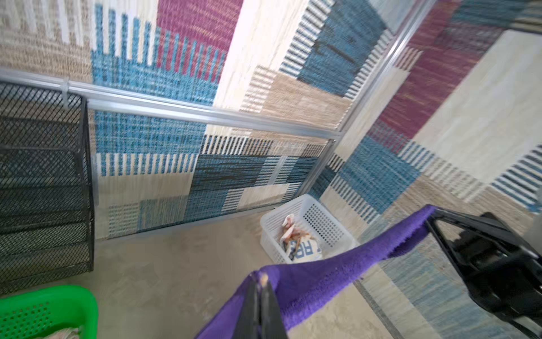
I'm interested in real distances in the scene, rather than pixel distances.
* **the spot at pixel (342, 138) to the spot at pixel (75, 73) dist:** 80.9 centimetres
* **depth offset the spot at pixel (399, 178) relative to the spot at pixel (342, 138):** -15.8 centimetres
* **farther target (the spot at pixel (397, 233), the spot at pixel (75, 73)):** The spot at pixel (75, 73)
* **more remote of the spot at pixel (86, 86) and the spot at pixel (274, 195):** The spot at pixel (274, 195)
